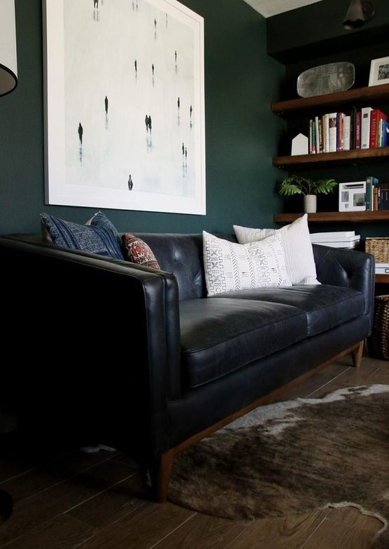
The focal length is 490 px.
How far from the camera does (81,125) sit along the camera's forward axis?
98.7 inches

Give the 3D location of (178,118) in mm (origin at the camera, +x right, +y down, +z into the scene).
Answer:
(-106, -1010, 3188)

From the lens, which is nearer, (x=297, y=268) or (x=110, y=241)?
(x=110, y=241)

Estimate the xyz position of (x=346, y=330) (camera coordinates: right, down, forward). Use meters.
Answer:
(0.82, 0.30, 2.66)

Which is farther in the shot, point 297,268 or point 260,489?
point 297,268

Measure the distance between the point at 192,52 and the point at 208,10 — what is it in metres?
0.45

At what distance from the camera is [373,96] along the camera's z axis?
12.5 ft

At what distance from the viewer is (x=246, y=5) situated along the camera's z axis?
3.92 meters

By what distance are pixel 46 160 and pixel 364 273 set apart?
192 cm

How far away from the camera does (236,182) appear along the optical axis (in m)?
3.87

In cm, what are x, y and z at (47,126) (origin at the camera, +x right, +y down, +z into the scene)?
(-70, -70, 234)

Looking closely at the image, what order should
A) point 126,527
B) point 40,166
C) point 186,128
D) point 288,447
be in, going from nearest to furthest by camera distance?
point 126,527
point 288,447
point 40,166
point 186,128

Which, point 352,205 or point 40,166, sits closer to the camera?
point 40,166

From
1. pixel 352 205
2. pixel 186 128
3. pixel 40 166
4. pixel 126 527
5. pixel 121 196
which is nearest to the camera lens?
pixel 126 527

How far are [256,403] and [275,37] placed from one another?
338 cm

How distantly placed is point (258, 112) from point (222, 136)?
1.98ft

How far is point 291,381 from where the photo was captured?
216cm

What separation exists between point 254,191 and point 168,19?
4.96 feet

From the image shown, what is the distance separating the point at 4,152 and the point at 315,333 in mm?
1634

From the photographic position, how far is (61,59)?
2.39 meters

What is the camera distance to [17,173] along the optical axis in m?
2.23

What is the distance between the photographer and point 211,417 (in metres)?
1.61

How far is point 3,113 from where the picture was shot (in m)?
2.17
